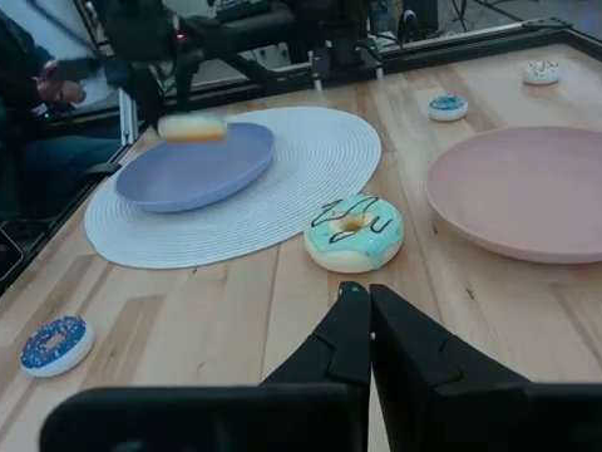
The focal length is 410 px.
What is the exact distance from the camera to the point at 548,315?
248mm

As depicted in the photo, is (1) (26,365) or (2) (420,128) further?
(2) (420,128)

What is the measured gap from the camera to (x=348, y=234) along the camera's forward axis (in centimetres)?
31.4

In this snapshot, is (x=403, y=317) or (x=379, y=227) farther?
(x=379, y=227)

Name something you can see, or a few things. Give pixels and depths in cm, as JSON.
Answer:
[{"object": "smooth lavender dish", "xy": [197, 170], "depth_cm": 52.0}]

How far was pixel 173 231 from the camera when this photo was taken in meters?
0.423

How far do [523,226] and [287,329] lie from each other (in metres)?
0.200

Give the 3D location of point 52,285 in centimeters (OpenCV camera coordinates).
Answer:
(-23.4, 5.6, 39.6)

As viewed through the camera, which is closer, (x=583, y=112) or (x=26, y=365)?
(x=26, y=365)

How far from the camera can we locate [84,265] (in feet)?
1.352

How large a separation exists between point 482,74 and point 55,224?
62.1cm

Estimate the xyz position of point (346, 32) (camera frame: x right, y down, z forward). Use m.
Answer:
(0.078, -0.326, 0.679)

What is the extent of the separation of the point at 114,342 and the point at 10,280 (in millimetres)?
179

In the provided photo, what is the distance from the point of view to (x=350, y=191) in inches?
16.27

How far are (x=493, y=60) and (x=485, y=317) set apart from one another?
1.788 ft

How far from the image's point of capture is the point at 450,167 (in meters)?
0.376

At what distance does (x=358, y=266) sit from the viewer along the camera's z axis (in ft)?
1.006

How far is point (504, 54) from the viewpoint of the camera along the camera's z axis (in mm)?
656
